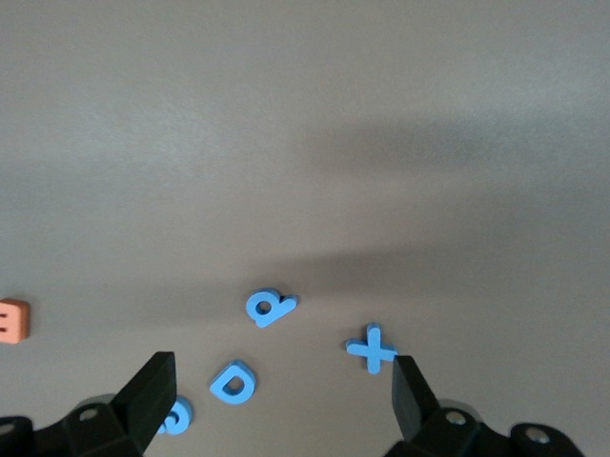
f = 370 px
Input: What's the difference between how far the surface at 376,388 is and how far the surface at 292,110 is from the camera? Reply in plain English.
Output: by 4.8 cm
Input: What's the difference between how far the surface at 456,319 is and how far the surface at 535,433 is from the camera? Reply in plain English.
Output: by 18.0 cm
Input: What's the difference between how far the surface at 585,355 is and how far the surface at 146,85 is from the camera? Reply in plain English.
Output: by 4.5 cm
